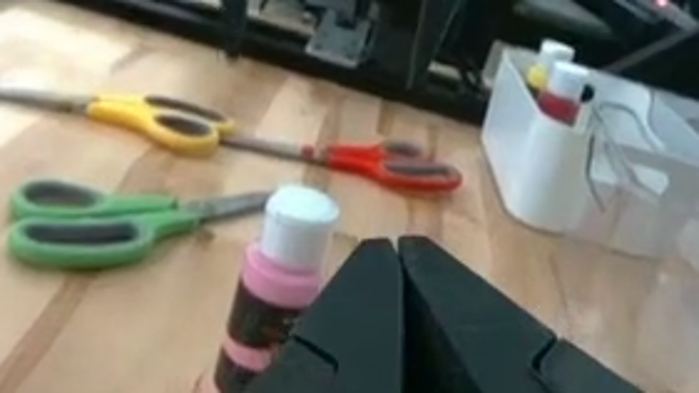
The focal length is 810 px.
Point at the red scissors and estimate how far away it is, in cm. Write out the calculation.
Pixel: (399, 165)
Edge pixels: (221, 140), (460, 174)
Size in pixels = sqrt((460 - 221)^2 + (174 - 140)^2) = 241 px
Real size: about 17.5 cm
Distance from the camera = focal length * real size / size in pixels = 810 * 17.5 / 241 = 58.8 cm
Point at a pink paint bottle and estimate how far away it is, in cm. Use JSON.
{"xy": [282, 267], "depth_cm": 28.0}
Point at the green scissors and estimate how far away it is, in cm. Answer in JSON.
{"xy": [83, 227], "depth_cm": 40.0}
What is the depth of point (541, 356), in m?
0.07
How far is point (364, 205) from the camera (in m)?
0.53
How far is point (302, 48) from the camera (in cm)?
76.0
